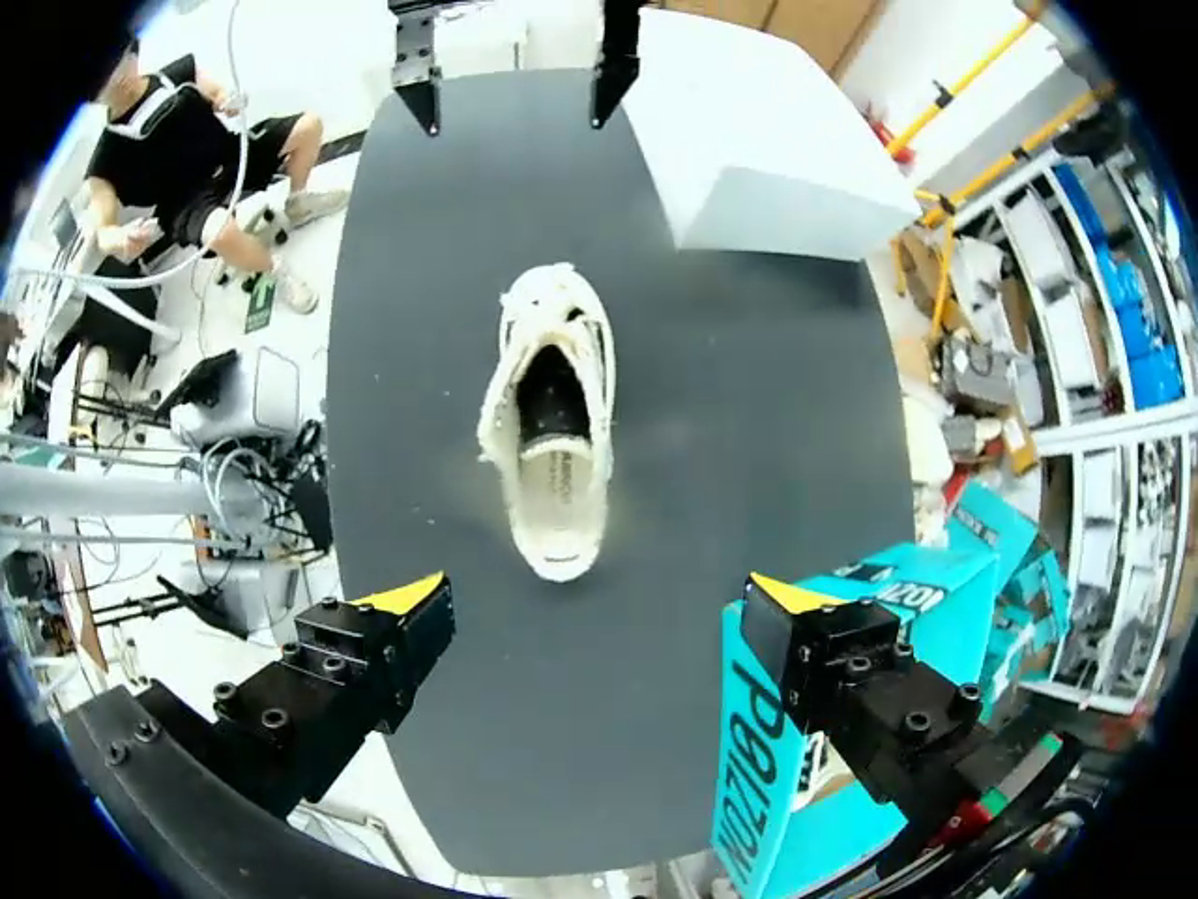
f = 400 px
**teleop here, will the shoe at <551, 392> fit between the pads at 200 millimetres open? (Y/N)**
Y

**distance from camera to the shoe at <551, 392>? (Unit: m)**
0.288 metres

